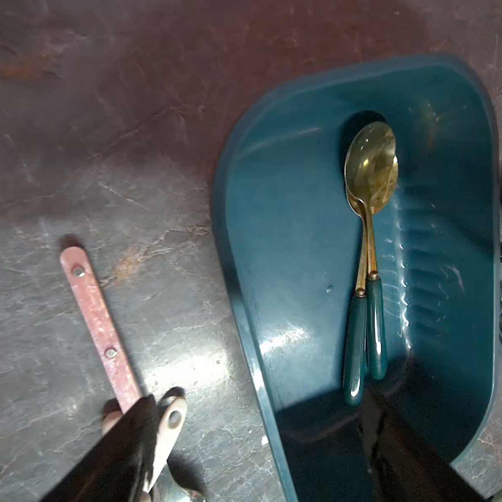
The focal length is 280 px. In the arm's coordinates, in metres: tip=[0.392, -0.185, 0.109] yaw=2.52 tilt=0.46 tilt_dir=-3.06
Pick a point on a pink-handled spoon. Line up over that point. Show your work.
Pink-handled spoon: pixel (99, 313)
Spot straight below the gripper: (208, 307)
Gap right in the picture ≈ -0.060 m
Gap up in the picture ≈ 0.009 m (measured in the arm's xy plane; from this camera angle, the point appears below the landing spot)
Picture right, in the arm's axes = (cos(yaw), sin(yaw)) = (cos(2.52), sin(2.52)) = (-0.813, 0.582)
Picture up, in the arm's axes = (-sin(yaw), cos(yaw)) = (-0.582, -0.813)
Move = gap right · picture right + gap up · picture up = -0.060 · (-0.813, 0.582) + 0.009 · (-0.582, -0.813) = (0.044, -0.042) m
Goal = tip + move = (0.392, -0.185) + (0.044, -0.042) = (0.436, -0.227) m
Distance to move = √(0.044² + (-0.042)²) = 0.061 m
Lined up already (within 0.02 m)? 0.061 ≥ 0.02, so no
